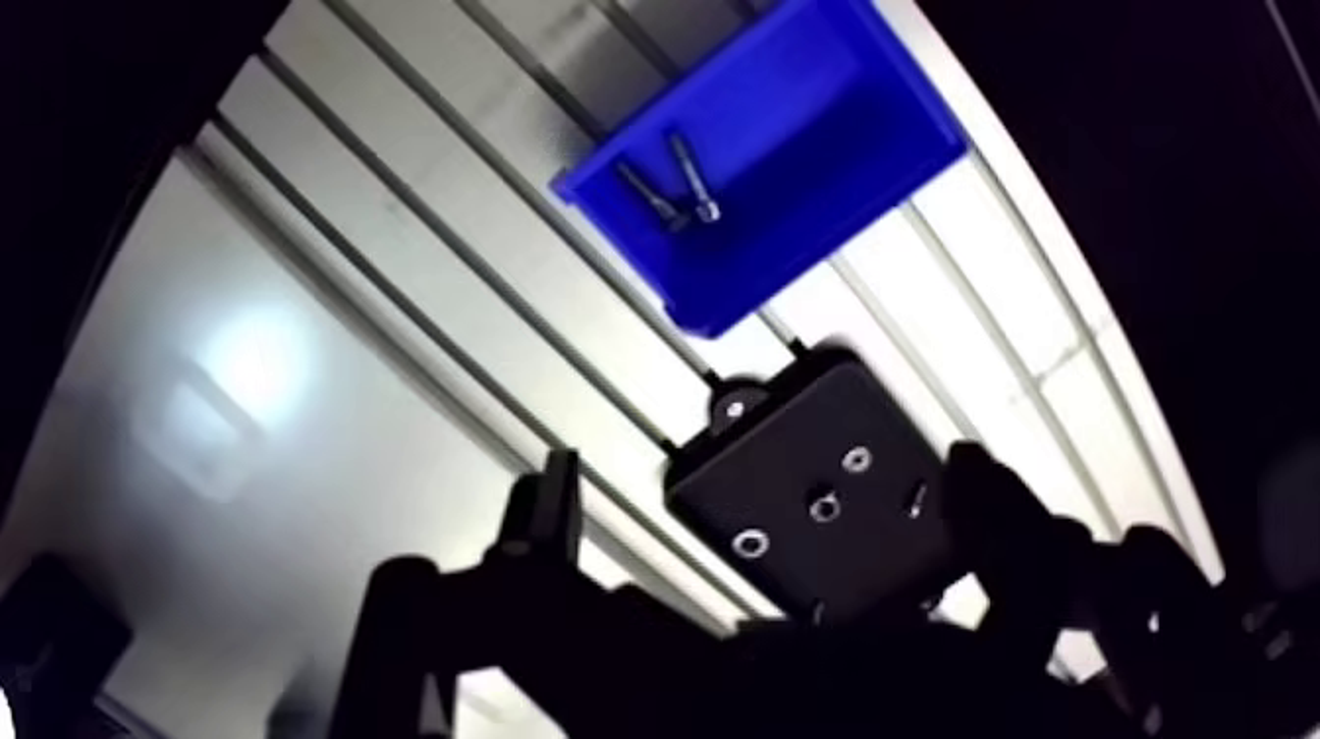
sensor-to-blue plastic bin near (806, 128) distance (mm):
370
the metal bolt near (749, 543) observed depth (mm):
483
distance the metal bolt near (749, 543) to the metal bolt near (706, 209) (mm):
223
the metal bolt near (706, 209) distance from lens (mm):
382
